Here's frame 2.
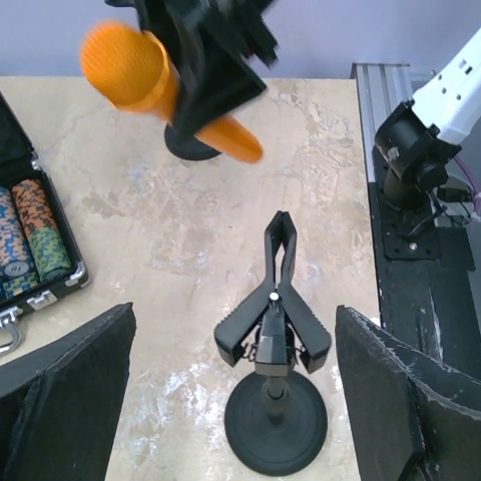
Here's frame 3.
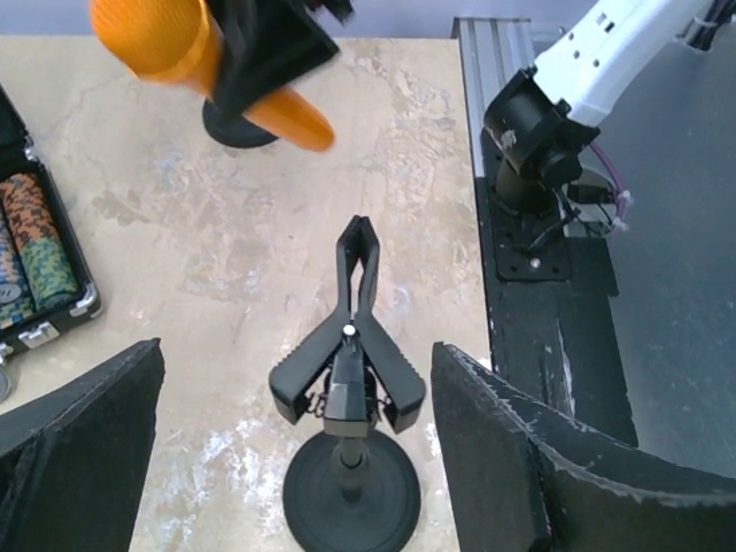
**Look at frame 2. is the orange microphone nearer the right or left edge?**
left

